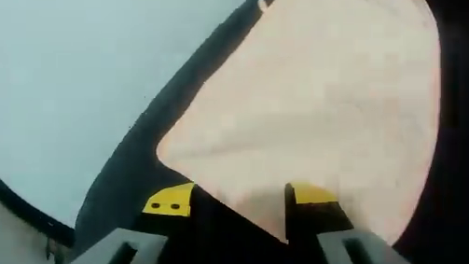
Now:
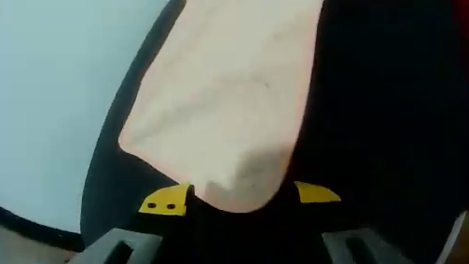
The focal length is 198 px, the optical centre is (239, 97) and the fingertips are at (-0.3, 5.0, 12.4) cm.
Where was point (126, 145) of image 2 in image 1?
[166, 159]
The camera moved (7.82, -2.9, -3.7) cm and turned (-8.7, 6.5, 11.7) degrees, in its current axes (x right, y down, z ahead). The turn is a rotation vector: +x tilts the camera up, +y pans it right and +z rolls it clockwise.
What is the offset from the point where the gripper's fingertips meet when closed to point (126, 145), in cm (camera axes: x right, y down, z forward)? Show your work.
In image 1: (166, 159)
Lens distortion: too large to triangulate
Depth by eye ~ 28.5 cm
Right of the camera ~ -19.0 cm
Down from the camera ~ 8.1 cm
Offset = (right, down, depth) - fingertips = (-19.0, 8.1, 28.5) - (-0.3, 5.0, 12.4) = (-18.7, 3.1, 16.1) cm
If I closed now, would that point be between the fingertips? no
